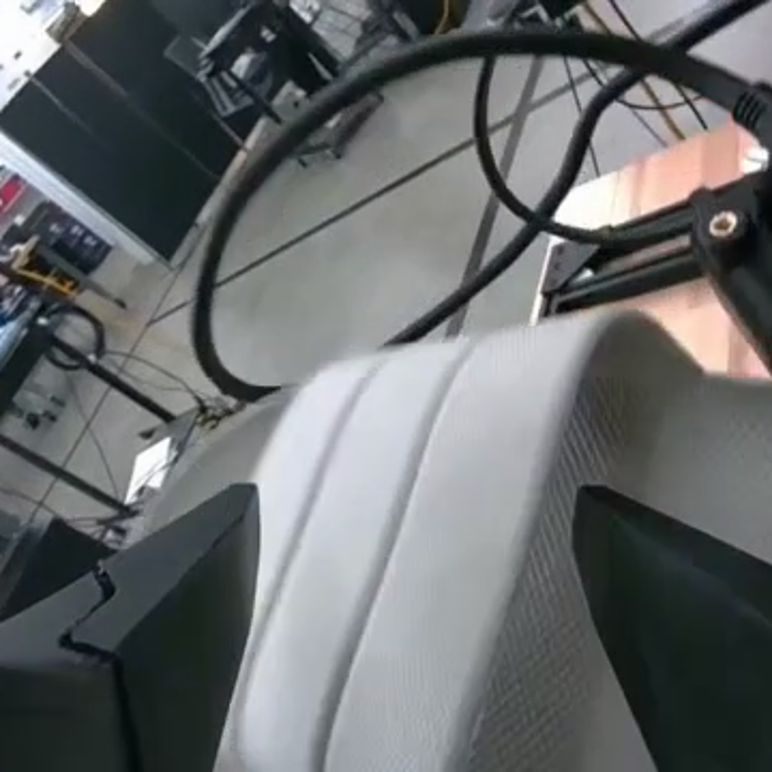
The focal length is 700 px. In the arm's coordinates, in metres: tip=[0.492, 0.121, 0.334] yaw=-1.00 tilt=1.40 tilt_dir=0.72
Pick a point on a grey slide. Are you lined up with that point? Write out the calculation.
Grey slide: at (457, 537)
Where the gripper would land if lowered vertically: (444, 535)
Error right in the picture ≈ 0.002 m
Error up in the picture ≈ -0.001 m
Picture right, in the arm's axes = (cos(yaw), sin(yaw)) = (cos(-1.00), sin(-1.00)) = (0.540, -0.841)
Picture up, in the arm's axes = (-sin(yaw), cos(yaw)) = (0.841, 0.540)
Move = error right × picture right + error up × picture up = 0.002 × (0.540, -0.841) + (-0.001) × (0.841, 0.540) = (0.000, -0.002) m
Goal = tip + move = (0.492, 0.121) + (0.000, -0.002) = (0.492, 0.119) m
Distance to move = √(0.000² + (-0.002)²) = 0.002 m
Lined up (within 0.02 m)? 0.002 < 0.02, so yes
